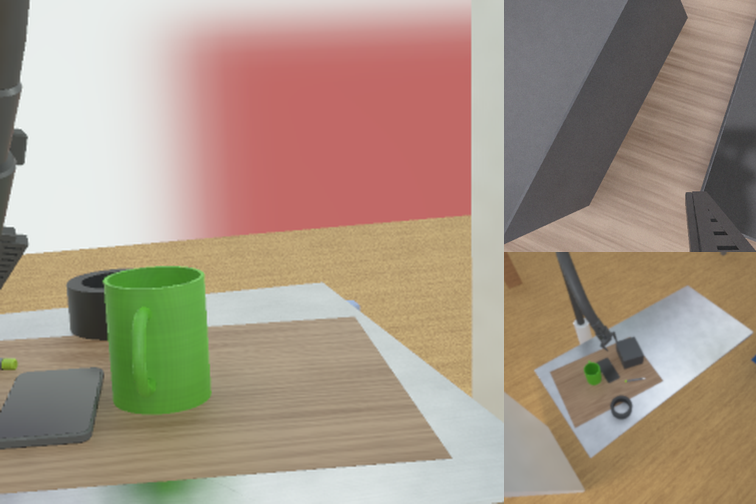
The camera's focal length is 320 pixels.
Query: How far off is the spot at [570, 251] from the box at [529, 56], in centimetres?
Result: Approximately 13.7 cm.
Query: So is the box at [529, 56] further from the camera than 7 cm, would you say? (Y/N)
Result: Y
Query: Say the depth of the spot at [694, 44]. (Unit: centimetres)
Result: It's 19.9 cm away.
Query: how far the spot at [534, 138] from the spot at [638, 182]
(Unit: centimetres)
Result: ~8.9 cm
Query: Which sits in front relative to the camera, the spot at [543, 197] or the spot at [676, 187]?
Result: The nearer one is the spot at [543, 197].
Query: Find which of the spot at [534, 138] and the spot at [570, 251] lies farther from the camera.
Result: Farther: the spot at [570, 251]
